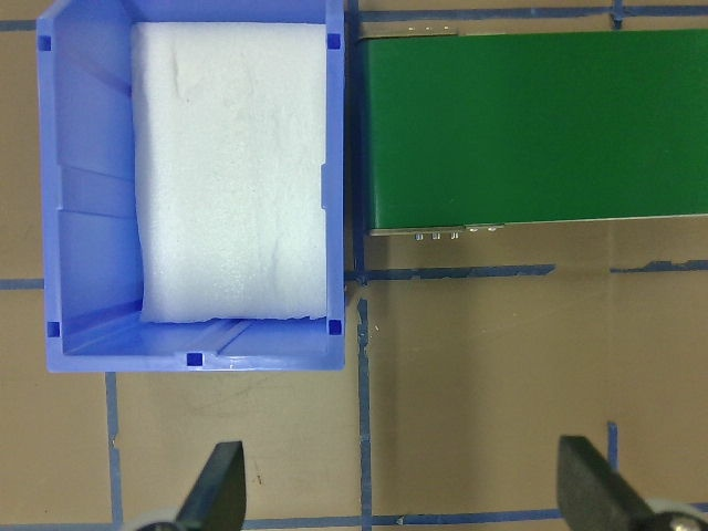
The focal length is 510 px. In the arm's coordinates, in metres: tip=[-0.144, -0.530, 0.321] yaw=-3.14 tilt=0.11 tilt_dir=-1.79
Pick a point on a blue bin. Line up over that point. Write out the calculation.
Blue bin: at (96, 332)
Going straight down, the gripper lands at: (365, 325)
Error right in the image ≈ -0.206 m
Error up in the image ≈ 0.010 m
Image right, in the arm's axes = (cos(yaw), sin(yaw)) = (cos(-3.14), sin(-3.14)) = (-1.000, -0.002)
Image up, in the arm's axes = (-sin(yaw), cos(yaw)) = (0.002, -1.000)
Move = error right · image right + error up · image up = -0.206 · (-1.000, -0.002) + 0.010 · (0.002, -1.000) = (0.206, -0.010) m
Goal = tip + move = (-0.144, -0.530) + (0.206, -0.010) = (0.062, -0.540) m
Length of the move = √(0.206² + (-0.010)²) = 0.206 m
Lined up to begin with (within 0.02 m)? 0.206 ≥ 0.02, so no
